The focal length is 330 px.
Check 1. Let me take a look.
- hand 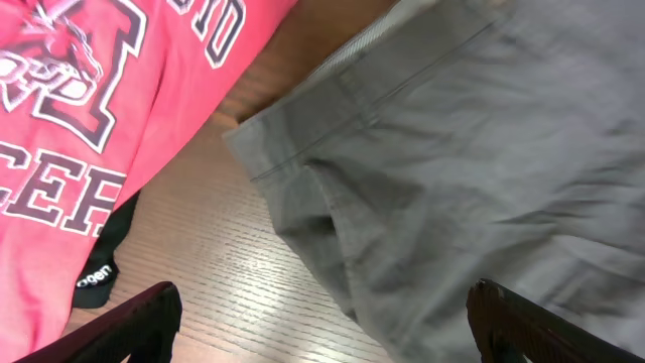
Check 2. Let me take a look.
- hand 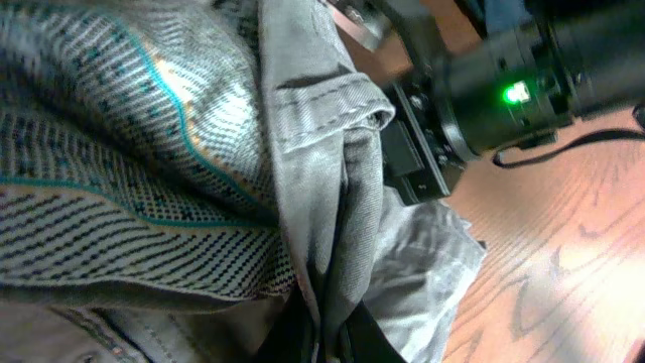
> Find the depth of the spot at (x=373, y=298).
~0.229 m
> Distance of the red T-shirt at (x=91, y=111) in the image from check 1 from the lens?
~0.231 m
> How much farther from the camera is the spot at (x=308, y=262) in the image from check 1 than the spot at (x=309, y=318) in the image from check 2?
0.189 m
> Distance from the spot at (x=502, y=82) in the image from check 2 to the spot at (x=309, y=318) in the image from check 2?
~0.140 m
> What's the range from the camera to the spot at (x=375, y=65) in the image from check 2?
~0.303 m
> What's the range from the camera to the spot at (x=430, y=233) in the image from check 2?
~0.255 m
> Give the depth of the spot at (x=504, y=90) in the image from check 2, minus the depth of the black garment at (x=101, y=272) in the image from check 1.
-0.098 m
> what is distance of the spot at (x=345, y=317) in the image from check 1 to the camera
~0.268 m
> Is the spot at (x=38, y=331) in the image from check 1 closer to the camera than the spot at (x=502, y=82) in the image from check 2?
Nope
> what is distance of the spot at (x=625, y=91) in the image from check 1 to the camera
~0.252 m
